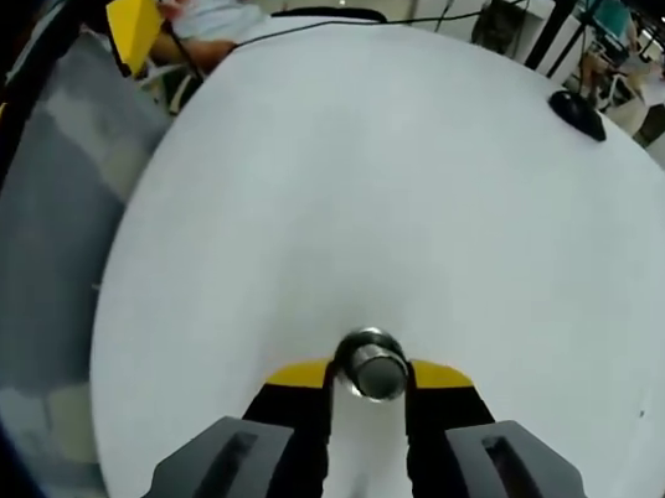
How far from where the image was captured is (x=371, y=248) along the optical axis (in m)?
0.160

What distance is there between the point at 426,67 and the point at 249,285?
0.887ft

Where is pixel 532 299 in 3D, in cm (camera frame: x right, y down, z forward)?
(13.8, 3.6, 14.2)

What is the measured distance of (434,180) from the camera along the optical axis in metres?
0.174

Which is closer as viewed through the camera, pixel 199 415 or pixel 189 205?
pixel 199 415

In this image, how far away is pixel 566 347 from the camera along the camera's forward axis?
12.8cm

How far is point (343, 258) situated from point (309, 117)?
0.123 metres

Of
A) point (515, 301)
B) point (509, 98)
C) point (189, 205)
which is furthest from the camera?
point (509, 98)

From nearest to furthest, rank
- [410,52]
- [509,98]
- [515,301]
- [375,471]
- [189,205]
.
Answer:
1. [375,471]
2. [515,301]
3. [189,205]
4. [509,98]
5. [410,52]

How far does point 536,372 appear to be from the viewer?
0.126m

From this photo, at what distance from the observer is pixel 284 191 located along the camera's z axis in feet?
0.575

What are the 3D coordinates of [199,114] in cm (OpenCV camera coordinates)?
(-13.4, -12.9, 20.9)

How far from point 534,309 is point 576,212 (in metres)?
0.114

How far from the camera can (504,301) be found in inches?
5.67

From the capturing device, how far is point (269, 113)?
201 mm

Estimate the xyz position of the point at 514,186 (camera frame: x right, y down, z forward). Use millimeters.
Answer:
(144, -51, 171)

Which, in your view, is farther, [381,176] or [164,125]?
[164,125]

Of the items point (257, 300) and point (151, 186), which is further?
point (151, 186)

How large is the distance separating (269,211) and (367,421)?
14.5 centimetres

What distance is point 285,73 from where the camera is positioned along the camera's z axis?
221mm

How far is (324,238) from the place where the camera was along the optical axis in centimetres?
16.3

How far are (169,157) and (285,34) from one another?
0.223 meters

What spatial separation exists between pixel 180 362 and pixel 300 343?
0.281 feet
